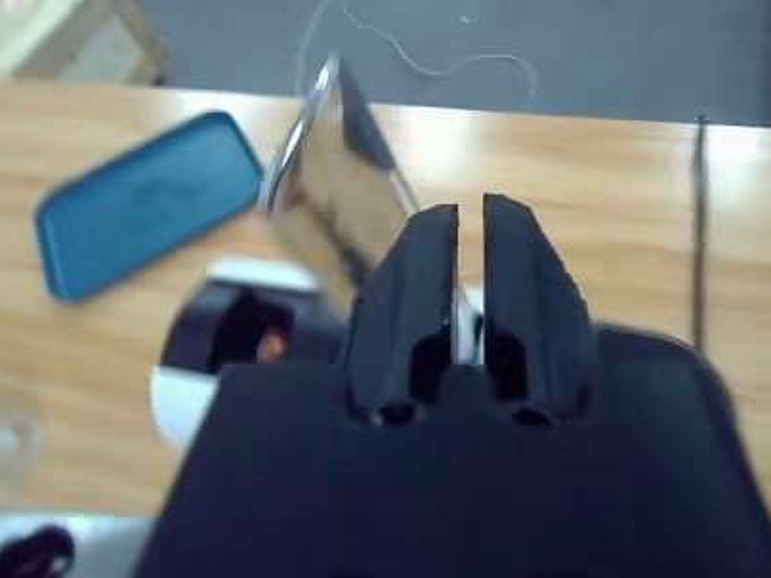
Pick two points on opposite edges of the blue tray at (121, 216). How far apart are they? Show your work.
True span ≈ 24.1 cm
Edge pixels: (43, 259), (248, 146)
Span in the image = √((248 - 43)² + (259 - 146)²) = 234 px
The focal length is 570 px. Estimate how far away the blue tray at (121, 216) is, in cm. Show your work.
Distance from the camera = focal length · true span / span in the image = 570 · 24.1 / 234 = 58.7 cm
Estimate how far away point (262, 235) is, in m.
0.573
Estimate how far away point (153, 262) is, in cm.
57.4
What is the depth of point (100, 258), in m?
0.586
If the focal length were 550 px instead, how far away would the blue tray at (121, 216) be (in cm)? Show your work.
Distance from the camera = focal length · true span / span in the image = 550 · 24.1 / 234 = 56.6 cm
